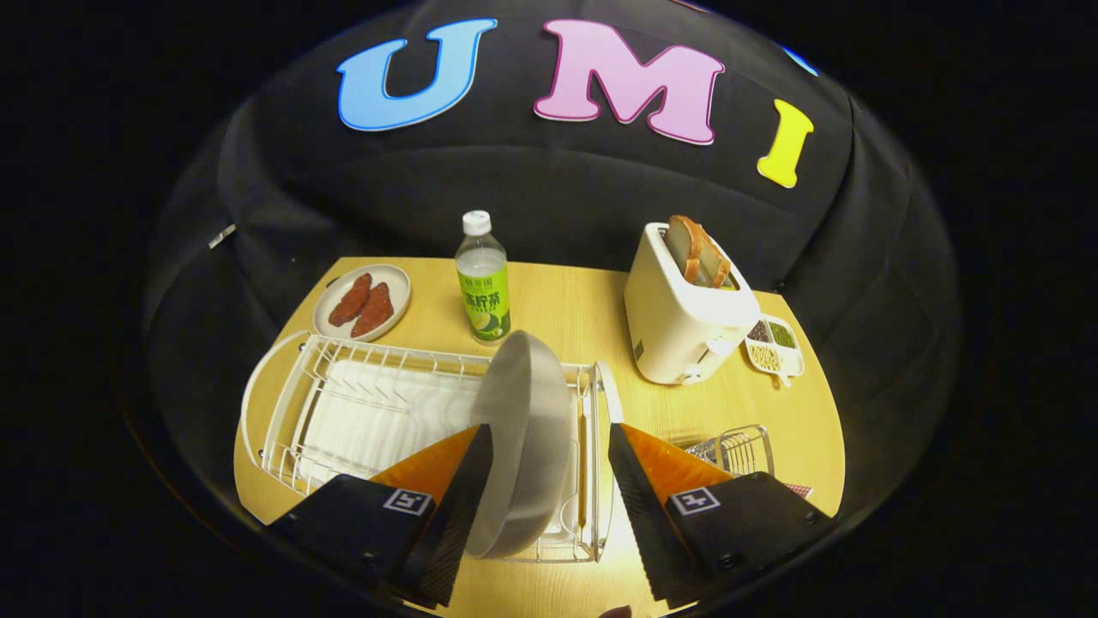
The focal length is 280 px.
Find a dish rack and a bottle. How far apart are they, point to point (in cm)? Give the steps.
Dish rack: at (342, 411), depth: about 26.6 cm
Bottle: at (483, 278), depth: about 28.1 cm
Gap across the image: about 27.2 cm
Depth gap = 28.1 - 26.6 = 1.5 cm
Distance = sqrt(gap across the image^2 + depth gap^2) = sqrt(27.2^2 + 1.5^2) = 27.2 cm
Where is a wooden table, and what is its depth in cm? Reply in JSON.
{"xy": [584, 299], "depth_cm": 45.1}
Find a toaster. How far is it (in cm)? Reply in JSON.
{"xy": [686, 312], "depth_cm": 26.0}
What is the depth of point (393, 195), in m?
0.43
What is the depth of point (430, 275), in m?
0.47
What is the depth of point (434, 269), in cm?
48.0
